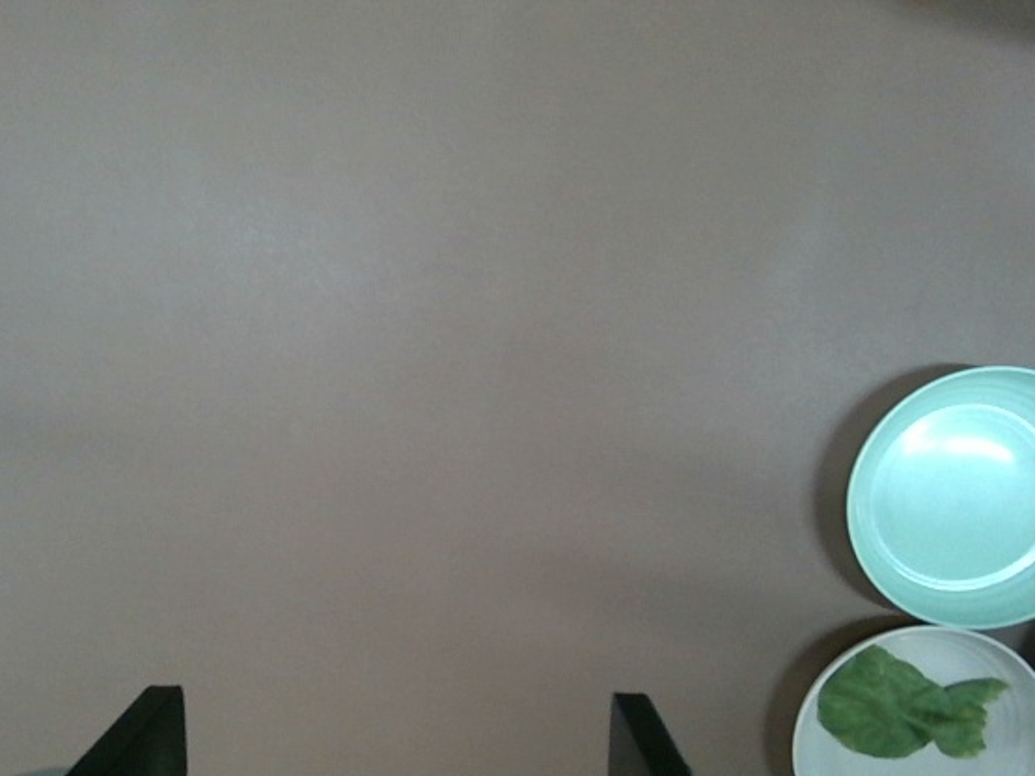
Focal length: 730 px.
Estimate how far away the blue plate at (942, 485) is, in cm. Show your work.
Actual size ≈ 18.6 cm
Edge pixels: (940, 379), (940, 623)
Apparent size = 623 − 379 = 244 px
Distance = focal length × actual size ÷ apparent size = 730 × 18.6 ÷ 244 = 55.6 cm
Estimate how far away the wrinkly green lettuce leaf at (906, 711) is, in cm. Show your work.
Actual size ≈ 7.4 cm
Edge pixels: (893, 758), (918, 670)
Apparent size = √((918 − 893)² + (758 − 670)²) = 91 px
Distance = focal length × actual size ÷ apparent size = 730 × 7.4 ÷ 91 = 59.4 cm
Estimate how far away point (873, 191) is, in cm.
52.8
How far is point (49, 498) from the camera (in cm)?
59.4
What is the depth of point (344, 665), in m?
0.601
